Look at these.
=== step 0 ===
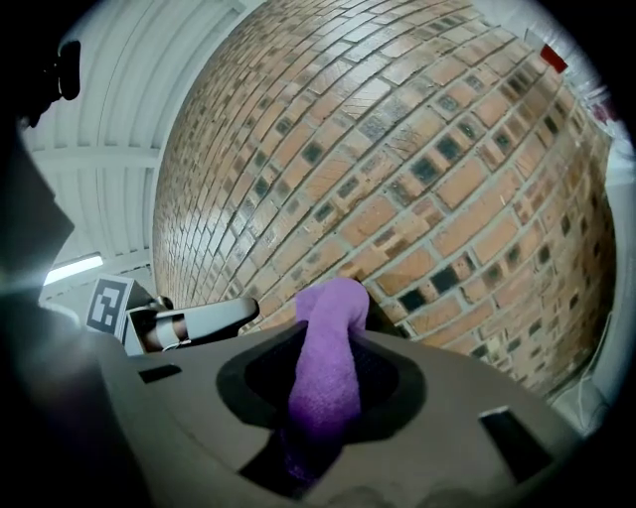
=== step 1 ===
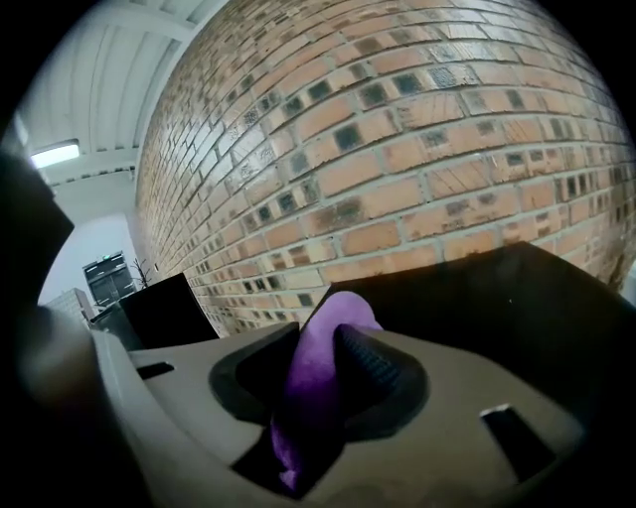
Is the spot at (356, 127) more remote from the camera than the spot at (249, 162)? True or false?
False.
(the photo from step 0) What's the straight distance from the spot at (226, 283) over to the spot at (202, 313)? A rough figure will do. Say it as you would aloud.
Four hundred seventy-seven millimetres.
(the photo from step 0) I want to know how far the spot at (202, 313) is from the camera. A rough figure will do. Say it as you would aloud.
One hundred fifteen millimetres.
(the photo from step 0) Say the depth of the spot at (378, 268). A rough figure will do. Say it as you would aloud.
Two hundred eighty-one millimetres.
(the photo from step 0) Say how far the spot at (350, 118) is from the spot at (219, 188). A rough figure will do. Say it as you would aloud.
Four hundred forty-nine millimetres.
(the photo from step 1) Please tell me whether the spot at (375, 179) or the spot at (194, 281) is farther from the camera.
The spot at (194, 281).
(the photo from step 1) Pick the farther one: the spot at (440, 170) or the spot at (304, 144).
The spot at (304, 144).
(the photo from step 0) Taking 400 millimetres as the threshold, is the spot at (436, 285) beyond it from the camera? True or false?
False.
